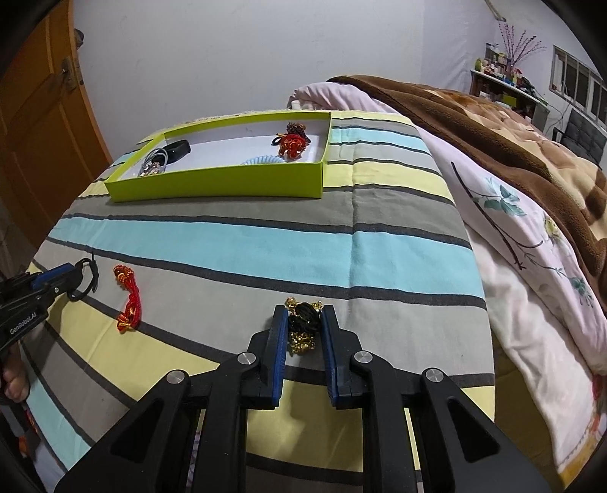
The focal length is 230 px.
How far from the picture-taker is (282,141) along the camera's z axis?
0.231 m

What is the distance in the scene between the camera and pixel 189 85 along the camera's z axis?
88.2cm

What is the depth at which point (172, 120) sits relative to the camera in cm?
98.2

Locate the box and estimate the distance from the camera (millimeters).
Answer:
[213,186], 196 millimeters

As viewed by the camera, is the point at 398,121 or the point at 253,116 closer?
the point at 253,116

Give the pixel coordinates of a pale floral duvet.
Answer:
[531,247]

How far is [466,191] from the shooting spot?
0.286 metres

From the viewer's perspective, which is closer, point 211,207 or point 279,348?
point 279,348

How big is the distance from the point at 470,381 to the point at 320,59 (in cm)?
148.2

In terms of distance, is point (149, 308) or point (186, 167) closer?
point (149, 308)

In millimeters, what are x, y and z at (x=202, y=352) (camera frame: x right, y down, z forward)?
(-57, 56, 117)

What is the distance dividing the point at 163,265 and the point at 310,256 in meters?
0.114

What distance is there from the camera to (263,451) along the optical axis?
0.082 m

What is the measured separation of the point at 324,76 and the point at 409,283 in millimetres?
1420

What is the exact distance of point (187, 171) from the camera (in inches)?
7.28

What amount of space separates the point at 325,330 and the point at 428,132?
20.26 inches

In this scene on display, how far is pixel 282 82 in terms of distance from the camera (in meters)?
1.040

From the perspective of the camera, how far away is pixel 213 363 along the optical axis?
0.113 meters

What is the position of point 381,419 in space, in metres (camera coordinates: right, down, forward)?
(0.022, 0.045, 0.049)
